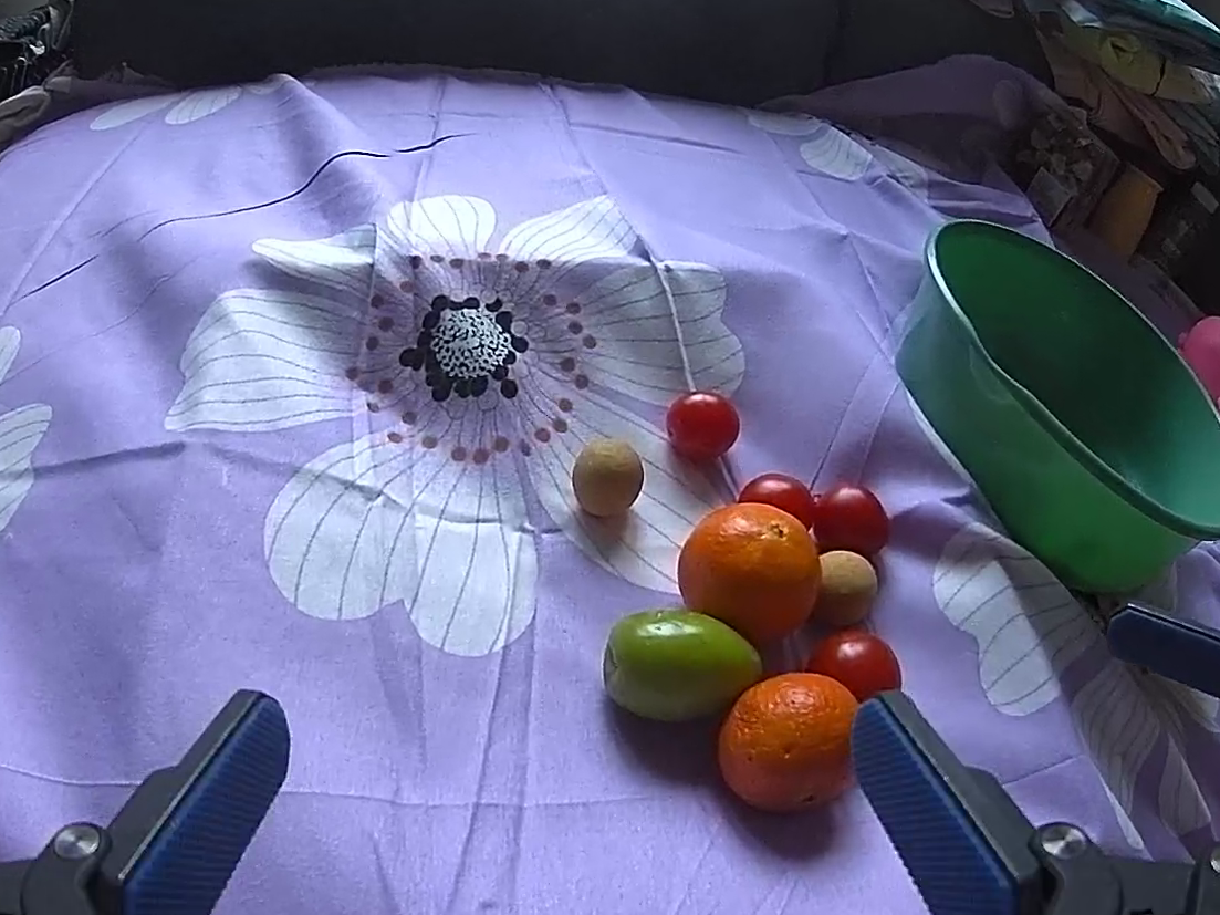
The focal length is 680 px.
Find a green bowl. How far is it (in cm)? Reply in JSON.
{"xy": [1033, 372], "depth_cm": 33.5}
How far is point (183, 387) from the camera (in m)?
0.219
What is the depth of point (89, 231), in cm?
29.7
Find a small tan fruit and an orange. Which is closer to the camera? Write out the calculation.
Small tan fruit: pixel (610, 472), depth ~ 23.3 cm
Orange: pixel (751, 572), depth ~ 19.7 cm
Compare the depths: 19.7 < 23.3
Answer: orange
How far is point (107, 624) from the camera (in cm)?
16.2
